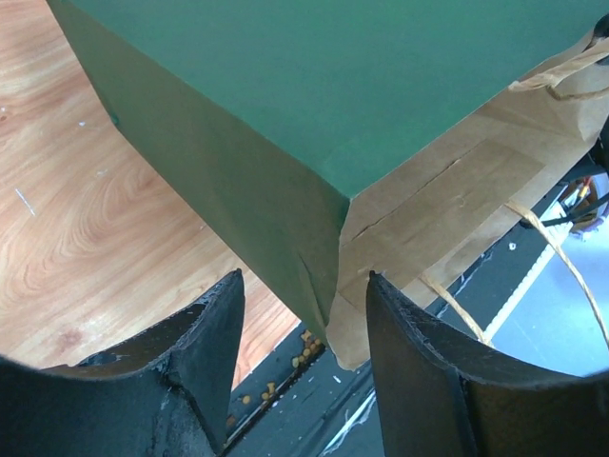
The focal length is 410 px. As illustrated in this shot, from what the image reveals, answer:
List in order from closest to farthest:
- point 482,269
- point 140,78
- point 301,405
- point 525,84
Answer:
point 525,84 → point 140,78 → point 301,405 → point 482,269

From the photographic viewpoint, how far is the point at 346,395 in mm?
370

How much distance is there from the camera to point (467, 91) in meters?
0.118

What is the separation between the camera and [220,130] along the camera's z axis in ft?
0.469

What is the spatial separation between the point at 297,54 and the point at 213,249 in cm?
22.9

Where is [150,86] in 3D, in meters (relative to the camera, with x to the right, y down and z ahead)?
(-0.066, -0.061, 0.177)

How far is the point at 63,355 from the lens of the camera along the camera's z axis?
0.968ft

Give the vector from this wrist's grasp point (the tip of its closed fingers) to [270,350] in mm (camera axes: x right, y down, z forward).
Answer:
(-29, 86, 202)

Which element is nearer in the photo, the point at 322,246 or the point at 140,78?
the point at 322,246

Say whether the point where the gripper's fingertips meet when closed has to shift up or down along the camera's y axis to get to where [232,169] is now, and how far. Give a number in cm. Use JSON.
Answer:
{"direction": "up", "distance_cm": 4.1}

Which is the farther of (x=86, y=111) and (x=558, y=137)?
(x=86, y=111)

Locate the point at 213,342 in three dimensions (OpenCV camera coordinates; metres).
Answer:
(-0.021, 0.026, 0.094)

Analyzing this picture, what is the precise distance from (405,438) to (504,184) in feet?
0.594

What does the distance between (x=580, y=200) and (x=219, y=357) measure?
1.861 ft

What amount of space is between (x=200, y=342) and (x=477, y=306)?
408 millimetres

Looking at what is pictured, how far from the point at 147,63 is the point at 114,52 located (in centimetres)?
4.1

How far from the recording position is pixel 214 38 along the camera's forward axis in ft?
0.505

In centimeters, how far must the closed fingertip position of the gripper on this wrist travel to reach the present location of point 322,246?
2.5

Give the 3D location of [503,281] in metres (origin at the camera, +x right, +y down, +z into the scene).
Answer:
(0.219, 0.058, 0.448)

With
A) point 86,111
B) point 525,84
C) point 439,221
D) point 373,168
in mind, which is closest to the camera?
point 373,168

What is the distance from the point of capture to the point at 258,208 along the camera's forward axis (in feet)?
0.520

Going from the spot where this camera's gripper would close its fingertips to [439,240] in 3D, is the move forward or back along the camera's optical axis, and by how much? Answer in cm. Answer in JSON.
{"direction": "forward", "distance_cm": 6.8}

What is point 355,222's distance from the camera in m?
0.236

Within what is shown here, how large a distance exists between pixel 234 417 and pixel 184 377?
303 millimetres

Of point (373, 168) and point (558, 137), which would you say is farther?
point (558, 137)

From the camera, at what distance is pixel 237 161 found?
14.8 centimetres

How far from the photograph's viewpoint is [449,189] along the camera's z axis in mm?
236
